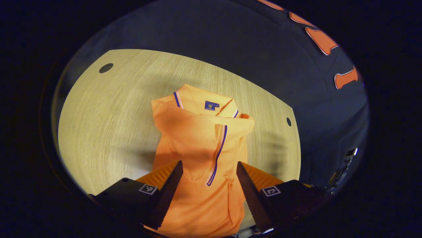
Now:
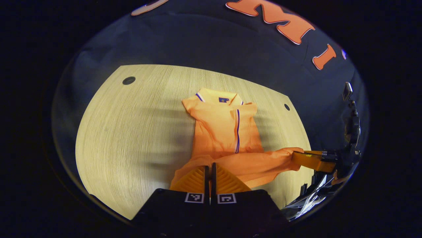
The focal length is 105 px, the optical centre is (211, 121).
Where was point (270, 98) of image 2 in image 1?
[273, 109]
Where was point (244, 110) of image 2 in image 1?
[235, 126]
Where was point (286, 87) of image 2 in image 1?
[293, 99]
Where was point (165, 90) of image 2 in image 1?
[137, 82]
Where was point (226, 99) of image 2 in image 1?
[216, 104]
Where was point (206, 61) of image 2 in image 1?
[203, 49]
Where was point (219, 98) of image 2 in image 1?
[206, 103]
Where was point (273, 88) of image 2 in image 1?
[279, 96]
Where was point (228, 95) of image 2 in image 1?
[220, 100]
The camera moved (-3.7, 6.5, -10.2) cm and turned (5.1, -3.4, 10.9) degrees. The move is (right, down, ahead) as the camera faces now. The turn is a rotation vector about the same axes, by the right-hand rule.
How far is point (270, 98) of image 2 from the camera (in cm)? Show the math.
Match in image 1: (273, 109)
Lens distortion: too large to triangulate
Depth by eye ≈ 52.1 cm
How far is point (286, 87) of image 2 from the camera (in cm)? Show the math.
Match in image 1: (293, 99)
Lens distortion: too large to triangulate
Depth by eye ≈ 55.5 cm
